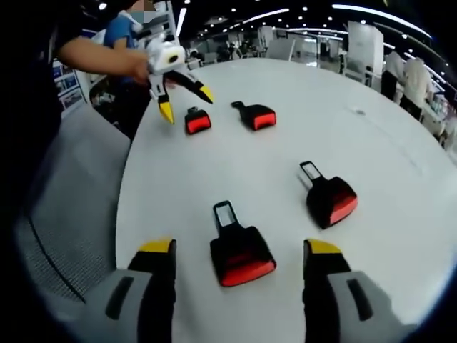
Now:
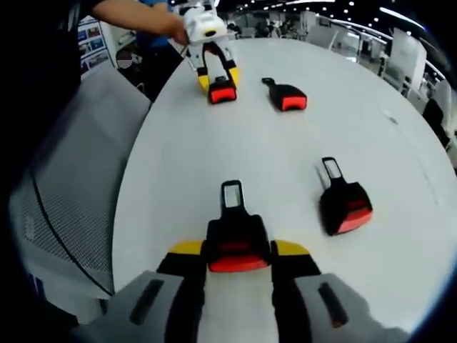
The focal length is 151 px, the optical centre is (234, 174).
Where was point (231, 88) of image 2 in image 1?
[205, 117]
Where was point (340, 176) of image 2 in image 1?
[320, 176]
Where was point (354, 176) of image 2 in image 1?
[332, 172]
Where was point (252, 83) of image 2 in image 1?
[223, 109]
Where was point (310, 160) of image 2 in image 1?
[289, 169]
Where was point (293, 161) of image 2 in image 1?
[273, 173]
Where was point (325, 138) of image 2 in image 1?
[298, 146]
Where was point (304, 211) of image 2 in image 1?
[293, 214]
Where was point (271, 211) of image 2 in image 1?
[263, 221]
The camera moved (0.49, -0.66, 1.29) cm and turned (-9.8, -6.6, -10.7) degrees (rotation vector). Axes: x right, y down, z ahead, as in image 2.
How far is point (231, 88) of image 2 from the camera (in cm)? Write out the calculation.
In image 1: (205, 117)
Lens distortion: too large to triangulate
Depth ~ 24.0 cm
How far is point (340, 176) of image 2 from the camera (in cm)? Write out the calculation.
In image 1: (320, 176)
Lens distortion: too large to triangulate
Depth ~ 13.6 cm
